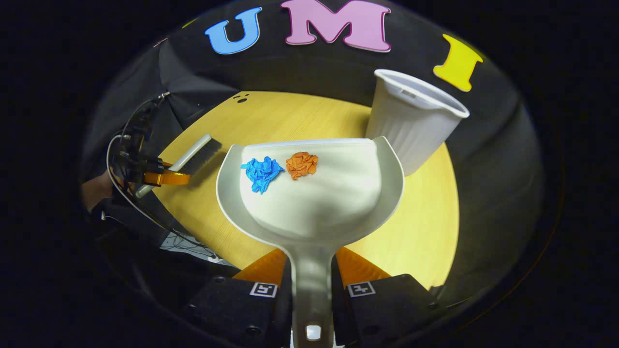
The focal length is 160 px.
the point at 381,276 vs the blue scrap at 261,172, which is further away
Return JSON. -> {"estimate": "blue scrap at 261,172"}
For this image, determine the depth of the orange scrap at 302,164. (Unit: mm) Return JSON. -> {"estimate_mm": 183}
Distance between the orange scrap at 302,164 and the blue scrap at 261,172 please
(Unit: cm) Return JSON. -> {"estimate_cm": 5.2}
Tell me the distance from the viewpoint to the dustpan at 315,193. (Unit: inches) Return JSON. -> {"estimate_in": 6.7}
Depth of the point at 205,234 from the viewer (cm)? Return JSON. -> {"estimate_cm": 17.8}
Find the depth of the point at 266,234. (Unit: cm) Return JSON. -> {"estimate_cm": 13.6}
